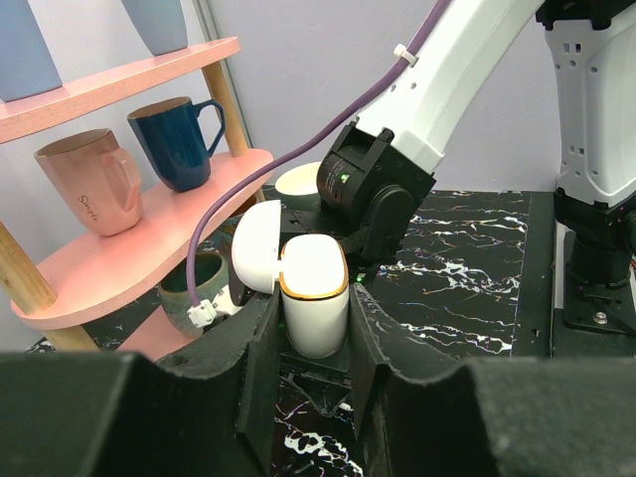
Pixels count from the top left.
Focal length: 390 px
Is it the case that the spot at pixel [179, 346] is closer to the camera than the spot at pixel [607, 347]?
no

Is it the case that the spot at pixel [324, 34] is closer to the camera than the spot at pixel [196, 133]?
no

Is it the case that the spot at pixel [383, 211] is closer to the camera than the spot at pixel [523, 126]?
yes

Give the depth of the spot at pixel [529, 109] relative to the camera. In cm, please. Digits only.
71.2

